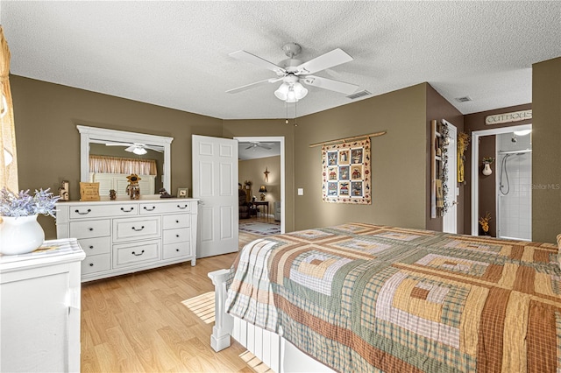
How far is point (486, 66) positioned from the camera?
9.17 feet

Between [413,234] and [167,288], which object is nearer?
[413,234]

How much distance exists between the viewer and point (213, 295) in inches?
112

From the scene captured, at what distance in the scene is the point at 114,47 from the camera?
2398 mm

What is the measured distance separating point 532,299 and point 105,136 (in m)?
4.31

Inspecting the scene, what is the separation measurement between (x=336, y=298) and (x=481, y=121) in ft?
16.2

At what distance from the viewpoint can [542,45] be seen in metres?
2.39

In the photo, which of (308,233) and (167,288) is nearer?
(308,233)

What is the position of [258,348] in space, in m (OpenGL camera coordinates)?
(-0.14, -1.01, -1.68)

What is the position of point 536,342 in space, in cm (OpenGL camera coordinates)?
(74, -45, -78)

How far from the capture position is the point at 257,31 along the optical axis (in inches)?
84.2

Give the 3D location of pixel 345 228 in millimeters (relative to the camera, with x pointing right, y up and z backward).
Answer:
(583, -380, -2406)

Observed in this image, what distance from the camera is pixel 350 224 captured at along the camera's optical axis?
8.84 feet

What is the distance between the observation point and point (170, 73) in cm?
293

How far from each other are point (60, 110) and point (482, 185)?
6.71 m

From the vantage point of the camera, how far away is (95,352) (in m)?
1.90

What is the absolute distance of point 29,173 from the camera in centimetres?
308

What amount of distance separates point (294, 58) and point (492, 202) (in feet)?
15.2

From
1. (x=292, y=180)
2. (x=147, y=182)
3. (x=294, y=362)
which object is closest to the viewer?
(x=294, y=362)

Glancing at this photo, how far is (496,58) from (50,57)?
4304mm

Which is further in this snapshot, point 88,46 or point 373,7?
point 88,46

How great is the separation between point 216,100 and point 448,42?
280cm

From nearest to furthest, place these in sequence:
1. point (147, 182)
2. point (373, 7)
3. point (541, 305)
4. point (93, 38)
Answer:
point (541, 305) → point (373, 7) → point (93, 38) → point (147, 182)
